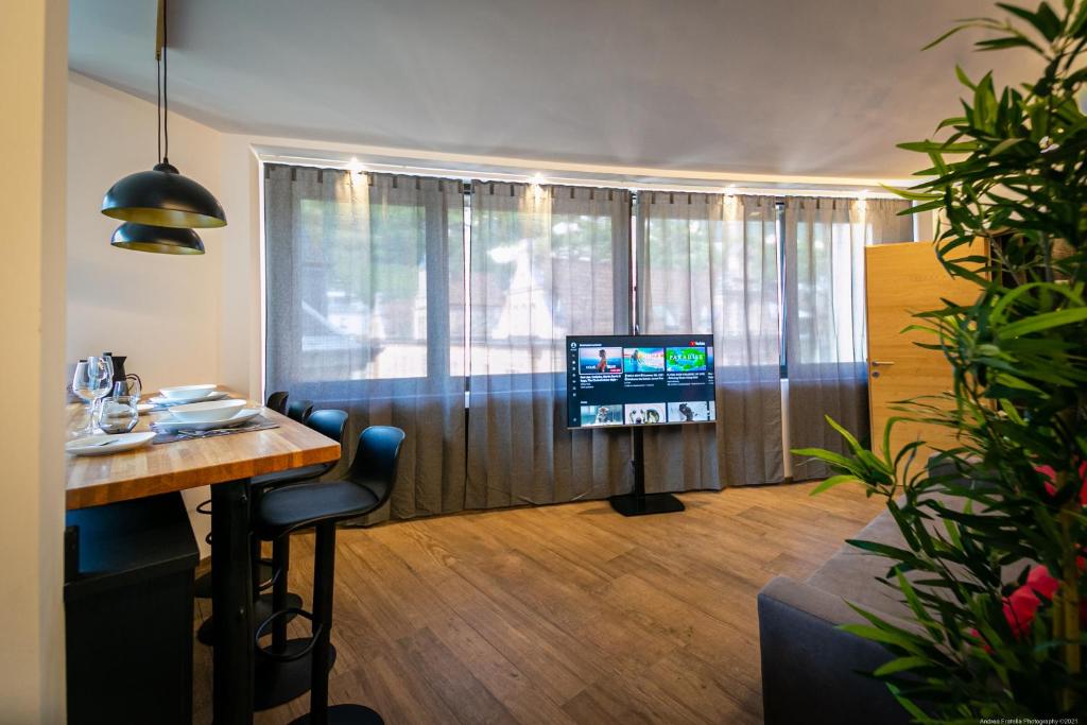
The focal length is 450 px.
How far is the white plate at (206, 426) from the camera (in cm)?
142.8
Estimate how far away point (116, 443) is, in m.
1.140
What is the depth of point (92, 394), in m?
1.410
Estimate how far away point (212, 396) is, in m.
2.029
